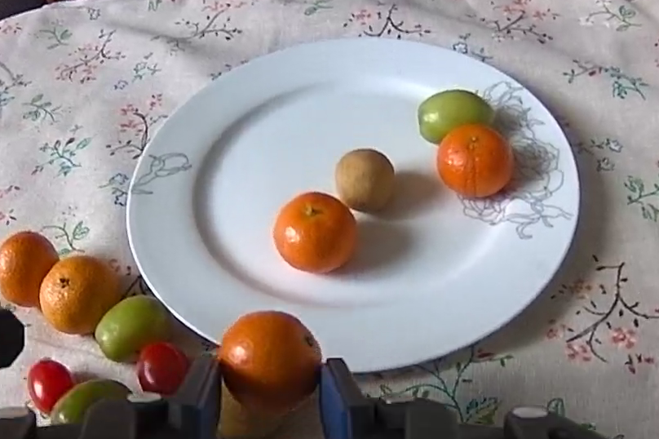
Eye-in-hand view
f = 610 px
To get to the green fruit at pixel 453,113, which way along the depth axis does the orange at pixel 270,358 move, closer to the camera or farther from it?
=> farther
With the gripper fingers opening to 0.04 metres, is the brown fruit at pixel 363,179 too wide to fit between them?
=> no
Quick one: the orange at pixel 270,358 wider than 0.04 metres?
=> no
Compared with the brown fruit at pixel 363,179, is the orange at pixel 270,358 farther from the camera or closer to it?
=> closer
